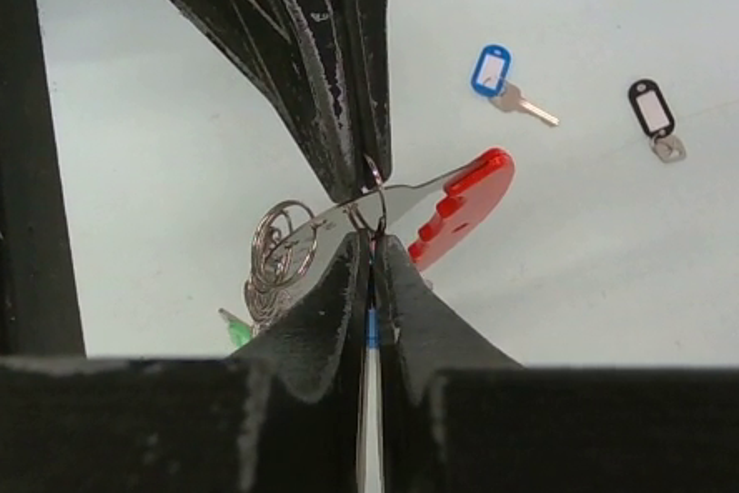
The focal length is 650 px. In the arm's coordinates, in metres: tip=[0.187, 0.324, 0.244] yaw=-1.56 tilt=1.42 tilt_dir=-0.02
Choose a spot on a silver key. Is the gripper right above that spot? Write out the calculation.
Silver key: pixel (508, 102)
Going straight down, the gripper lands at: (301, 420)
Gap right in the image ≈ 0.134 m
Gap up in the image ≈ 0.217 m
Image right, in the arm's axes = (cos(yaw), sin(yaw)) = (cos(-1.56), sin(-1.56)) = (0.011, -1.000)
Image up, in the arm's axes = (-sin(yaw), cos(yaw)) = (1.000, 0.011)
Move = gap right · image right + gap up · image up = 0.134 · (0.011, -1.000) + 0.217 · (1.000, 0.011) = (0.218, -0.132) m
New position = tip + move = (0.187, 0.324) + (0.218, -0.132) = (0.405, 0.192) m
Length of the move = √(0.218² + (-0.132)²) = 0.255 m
Lined up (within 0.02 m)? 0.255 ≥ 0.02, so no
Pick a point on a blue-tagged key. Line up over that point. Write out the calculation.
Blue-tagged key: pixel (493, 65)
Going straight down, the gripper lands at: (301, 420)
Gap right in the image ≈ 0.125 m
Gap up in the image ≈ 0.246 m
Image right, in the arm's axes = (cos(yaw), sin(yaw)) = (cos(-1.56), sin(-1.56)) = (0.011, -1.000)
Image up, in the arm's axes = (-sin(yaw), cos(yaw)) = (1.000, 0.011)
Move = gap right · image right + gap up · image up = 0.125 · (0.011, -1.000) + 0.246 · (1.000, 0.011) = (0.247, -0.122) m
New position = tip + move = (0.187, 0.324) + (0.247, -0.122) = (0.434, 0.202) m
Length of the move = √(0.247² + (-0.122)²) = 0.275 m
Lined up already (within 0.02 m)? 0.275 ≥ 0.02, so no
